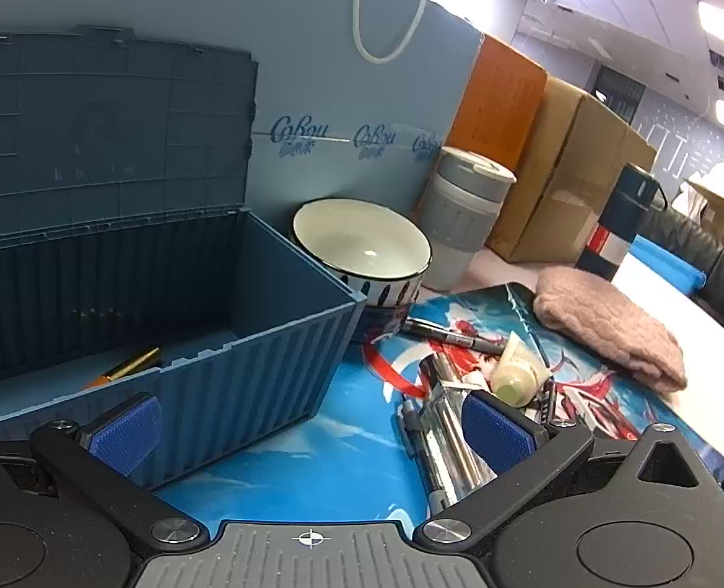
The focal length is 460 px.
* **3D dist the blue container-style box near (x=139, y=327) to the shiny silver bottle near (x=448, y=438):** 20.7 cm
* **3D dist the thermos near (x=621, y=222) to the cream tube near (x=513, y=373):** 39.0 cm
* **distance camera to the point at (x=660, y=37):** 382.3 cm
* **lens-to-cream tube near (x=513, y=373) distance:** 35.2 cm
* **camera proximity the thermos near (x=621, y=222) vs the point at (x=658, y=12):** The thermos near (x=621, y=222)
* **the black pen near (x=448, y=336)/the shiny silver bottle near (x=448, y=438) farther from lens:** The black pen
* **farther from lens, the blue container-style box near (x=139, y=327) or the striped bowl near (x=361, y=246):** The striped bowl
